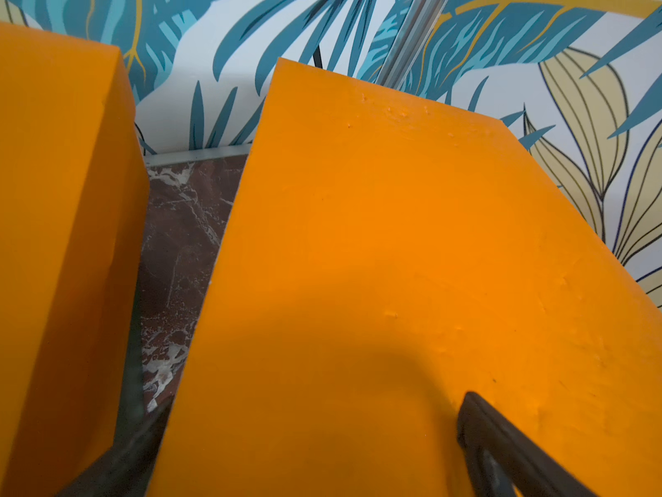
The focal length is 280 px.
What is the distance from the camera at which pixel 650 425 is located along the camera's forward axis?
12.6 centimetres

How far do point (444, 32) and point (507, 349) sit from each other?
0.509 m

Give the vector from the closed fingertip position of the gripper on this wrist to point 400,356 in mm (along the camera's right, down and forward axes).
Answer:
(28, -14, 6)

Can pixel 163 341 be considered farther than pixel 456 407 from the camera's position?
Yes

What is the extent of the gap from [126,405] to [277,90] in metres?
0.307

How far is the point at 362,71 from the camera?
1.627 feet

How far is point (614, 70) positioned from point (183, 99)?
1.708ft

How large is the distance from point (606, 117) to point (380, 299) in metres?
0.394

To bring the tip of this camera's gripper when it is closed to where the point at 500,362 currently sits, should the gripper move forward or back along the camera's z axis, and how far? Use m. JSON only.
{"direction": "forward", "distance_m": 0.018}

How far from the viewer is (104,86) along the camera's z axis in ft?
0.471

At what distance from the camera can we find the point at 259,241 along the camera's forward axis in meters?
0.113

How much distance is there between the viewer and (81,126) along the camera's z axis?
0.422ft

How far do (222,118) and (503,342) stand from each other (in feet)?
1.531

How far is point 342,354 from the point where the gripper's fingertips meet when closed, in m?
0.018

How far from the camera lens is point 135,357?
0.288 m

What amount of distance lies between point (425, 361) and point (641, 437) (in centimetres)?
9.3

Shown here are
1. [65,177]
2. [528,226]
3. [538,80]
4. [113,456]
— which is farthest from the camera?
[538,80]

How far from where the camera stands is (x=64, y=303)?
4.28 inches

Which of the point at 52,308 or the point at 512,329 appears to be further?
the point at 512,329

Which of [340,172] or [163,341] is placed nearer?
[340,172]

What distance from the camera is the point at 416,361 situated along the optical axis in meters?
0.102

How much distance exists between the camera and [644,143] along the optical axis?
30.6 cm

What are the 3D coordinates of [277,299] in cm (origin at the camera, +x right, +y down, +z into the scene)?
(-1.9, 1.7, 10.0)

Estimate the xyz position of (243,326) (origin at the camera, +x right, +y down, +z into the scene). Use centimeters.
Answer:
(-2.9, 2.4, 9.0)

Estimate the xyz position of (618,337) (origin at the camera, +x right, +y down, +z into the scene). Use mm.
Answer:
(143, 41, 143)

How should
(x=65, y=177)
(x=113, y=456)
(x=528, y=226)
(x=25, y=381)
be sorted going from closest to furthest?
(x=113, y=456)
(x=25, y=381)
(x=65, y=177)
(x=528, y=226)

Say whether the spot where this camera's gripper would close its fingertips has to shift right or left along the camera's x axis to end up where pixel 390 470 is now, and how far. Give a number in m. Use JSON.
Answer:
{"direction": "right", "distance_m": 0.021}
